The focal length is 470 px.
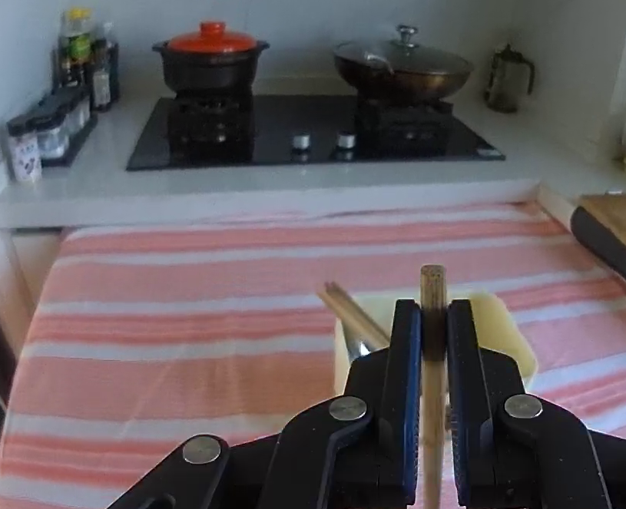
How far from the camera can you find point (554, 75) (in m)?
1.05

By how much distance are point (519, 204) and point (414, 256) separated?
12.10 inches

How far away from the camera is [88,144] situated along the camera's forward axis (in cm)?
88.9

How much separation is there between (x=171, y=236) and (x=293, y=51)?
70.4 centimetres

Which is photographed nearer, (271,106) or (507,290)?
(507,290)

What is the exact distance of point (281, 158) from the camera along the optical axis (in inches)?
33.75

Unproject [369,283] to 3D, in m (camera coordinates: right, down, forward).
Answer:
(0.077, 0.041, 0.660)

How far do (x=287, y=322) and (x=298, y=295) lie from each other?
2.17 inches

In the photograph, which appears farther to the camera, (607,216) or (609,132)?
(609,132)

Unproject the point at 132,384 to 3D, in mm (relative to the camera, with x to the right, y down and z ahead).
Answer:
(-207, 146, 493)

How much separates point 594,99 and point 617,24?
19.5 cm

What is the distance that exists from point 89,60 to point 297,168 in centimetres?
62.3

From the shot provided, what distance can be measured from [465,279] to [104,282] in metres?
0.52

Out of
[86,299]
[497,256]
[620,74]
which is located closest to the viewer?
[86,299]

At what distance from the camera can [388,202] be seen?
2.665ft

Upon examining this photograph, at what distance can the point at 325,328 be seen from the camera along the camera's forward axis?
0.58m

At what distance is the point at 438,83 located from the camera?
90.3 cm

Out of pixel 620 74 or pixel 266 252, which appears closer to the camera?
pixel 266 252

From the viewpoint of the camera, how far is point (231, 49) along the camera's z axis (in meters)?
0.86

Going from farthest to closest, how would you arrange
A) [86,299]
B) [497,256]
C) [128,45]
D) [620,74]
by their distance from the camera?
[128,45] > [620,74] > [497,256] > [86,299]

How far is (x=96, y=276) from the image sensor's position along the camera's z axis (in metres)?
0.64

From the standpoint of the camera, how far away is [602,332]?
0.56 meters

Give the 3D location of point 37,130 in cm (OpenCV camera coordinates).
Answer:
(-51.9, -19.9, 74.4)
